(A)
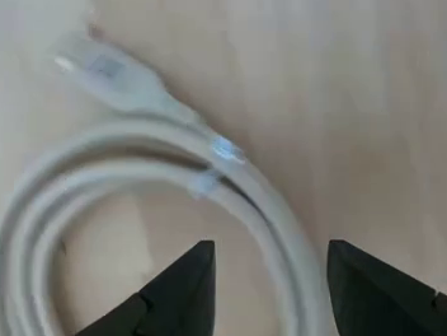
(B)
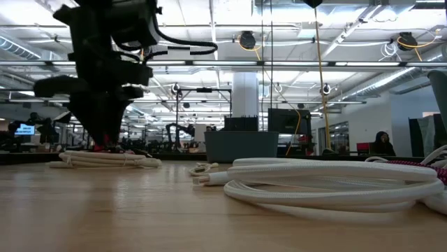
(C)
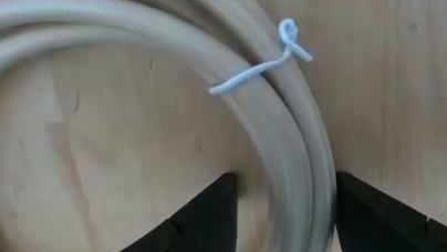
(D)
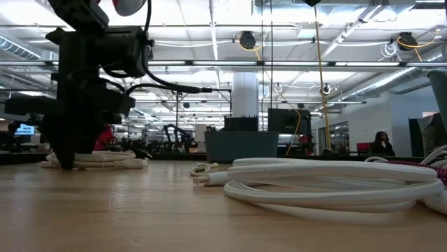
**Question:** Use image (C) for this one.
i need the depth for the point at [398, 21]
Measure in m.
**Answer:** The camera is separated from the point at [398, 21] by 0.080m.

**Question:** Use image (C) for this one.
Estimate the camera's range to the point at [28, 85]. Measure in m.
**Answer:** In camera coordinates, the point at [28, 85] has a depth of 0.102m.

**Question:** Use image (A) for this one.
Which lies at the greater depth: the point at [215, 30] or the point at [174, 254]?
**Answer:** Between the point at [174, 254] and the point at [215, 30], the one that lies farther from the camera is the point at [174, 254].

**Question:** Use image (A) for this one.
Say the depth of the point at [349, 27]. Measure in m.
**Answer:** The z-distance from the camera to the point at [349, 27] is 0.128m.

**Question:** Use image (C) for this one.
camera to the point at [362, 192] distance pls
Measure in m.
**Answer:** Relative to the camera, the point at [362, 192] sits at a depth of 0.087m.

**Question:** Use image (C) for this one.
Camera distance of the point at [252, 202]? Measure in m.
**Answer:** The distance from the camera to the point at [252, 202] comes out to 0.105m.

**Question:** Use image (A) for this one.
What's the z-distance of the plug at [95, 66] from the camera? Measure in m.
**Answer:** The z-distance from the camera to the plug at [95, 66] is 0.148m.

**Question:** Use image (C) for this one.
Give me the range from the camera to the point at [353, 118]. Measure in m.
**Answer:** The z-distance from the camera to the point at [353, 118] is 0.090m.

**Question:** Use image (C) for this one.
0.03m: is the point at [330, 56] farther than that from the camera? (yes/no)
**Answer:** Yes.

